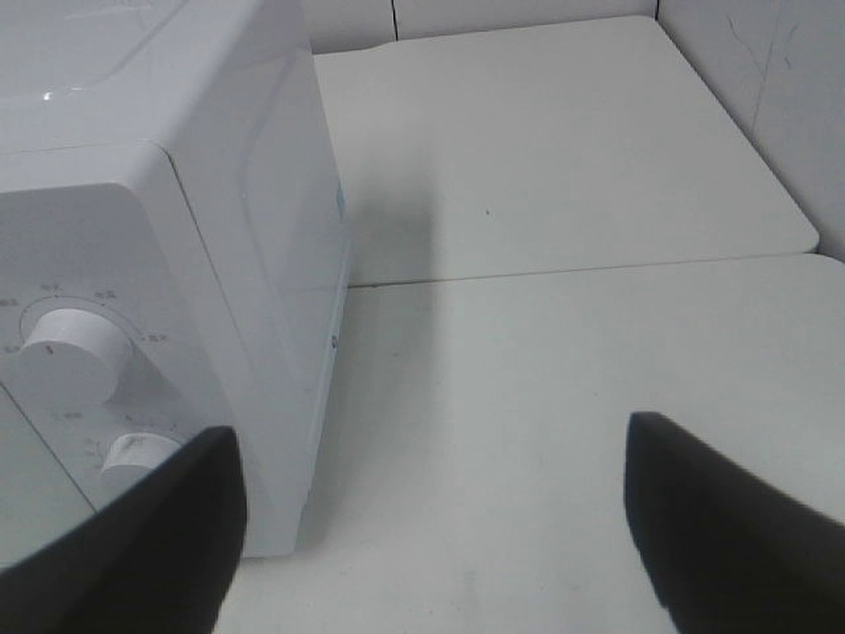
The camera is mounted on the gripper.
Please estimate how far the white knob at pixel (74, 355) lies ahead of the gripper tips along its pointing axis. 4.7 in
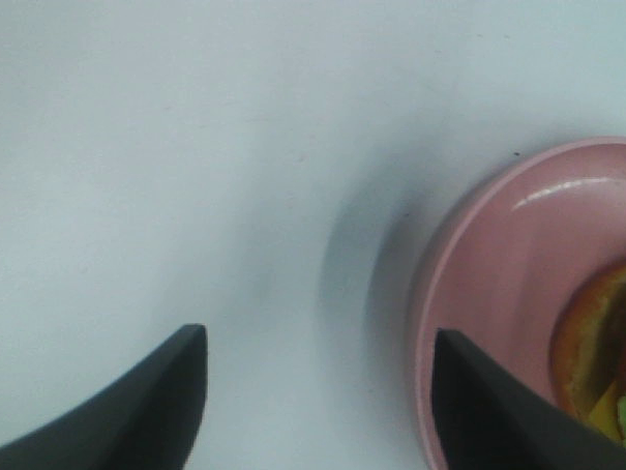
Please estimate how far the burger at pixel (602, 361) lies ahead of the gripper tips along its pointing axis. 3.8 in
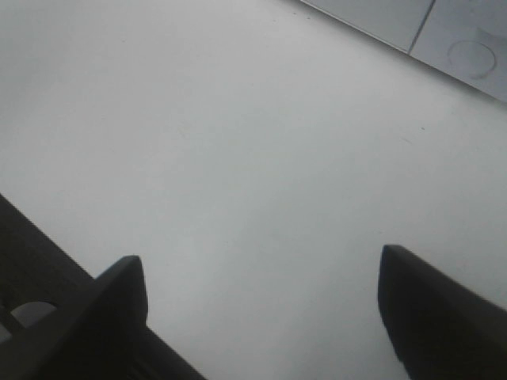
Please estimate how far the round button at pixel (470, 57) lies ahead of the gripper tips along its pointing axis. 8.1 in
